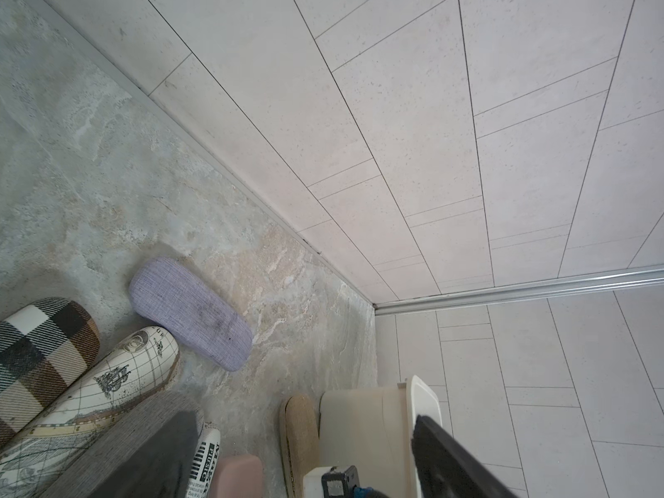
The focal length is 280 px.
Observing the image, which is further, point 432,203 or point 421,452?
point 432,203

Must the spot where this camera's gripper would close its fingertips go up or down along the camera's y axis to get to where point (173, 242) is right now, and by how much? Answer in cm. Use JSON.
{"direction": "up", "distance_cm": 6.1}

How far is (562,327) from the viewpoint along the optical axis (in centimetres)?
70.1

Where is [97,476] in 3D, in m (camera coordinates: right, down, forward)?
(-0.150, 0.135, 0.158)

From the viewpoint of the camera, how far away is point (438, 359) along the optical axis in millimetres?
788

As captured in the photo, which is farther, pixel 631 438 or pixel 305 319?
pixel 631 438

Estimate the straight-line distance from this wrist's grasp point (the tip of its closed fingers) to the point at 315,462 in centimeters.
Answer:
40.1

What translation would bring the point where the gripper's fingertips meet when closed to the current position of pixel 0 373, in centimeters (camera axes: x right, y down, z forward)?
(-19.0, 1.5, 5.3)

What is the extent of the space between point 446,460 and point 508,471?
2.560 ft

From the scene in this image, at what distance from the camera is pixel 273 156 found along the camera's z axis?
0.427 metres

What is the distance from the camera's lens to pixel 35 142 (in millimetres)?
214

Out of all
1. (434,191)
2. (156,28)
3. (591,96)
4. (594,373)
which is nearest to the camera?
(156,28)

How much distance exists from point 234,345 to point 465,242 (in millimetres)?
514

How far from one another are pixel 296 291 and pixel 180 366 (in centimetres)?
24.7

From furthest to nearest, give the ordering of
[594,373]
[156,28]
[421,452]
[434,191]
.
1. [594,373]
2. [434,191]
3. [156,28]
4. [421,452]

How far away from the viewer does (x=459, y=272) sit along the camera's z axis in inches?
28.43

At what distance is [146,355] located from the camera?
22.3cm

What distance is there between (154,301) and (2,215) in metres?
0.120

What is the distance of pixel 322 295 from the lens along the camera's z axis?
0.588 m

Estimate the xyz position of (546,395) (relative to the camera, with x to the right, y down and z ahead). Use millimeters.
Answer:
(481, 311, 659)

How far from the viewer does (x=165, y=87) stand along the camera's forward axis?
33.6 cm

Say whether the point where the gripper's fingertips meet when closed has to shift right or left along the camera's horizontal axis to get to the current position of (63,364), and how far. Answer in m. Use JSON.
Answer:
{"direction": "left", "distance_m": 0.180}

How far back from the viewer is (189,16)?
28.3 cm

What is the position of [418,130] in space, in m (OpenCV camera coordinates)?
(0.115, -0.150, 0.398)

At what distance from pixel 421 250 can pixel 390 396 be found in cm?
31.5

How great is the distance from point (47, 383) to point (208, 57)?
1.073 feet
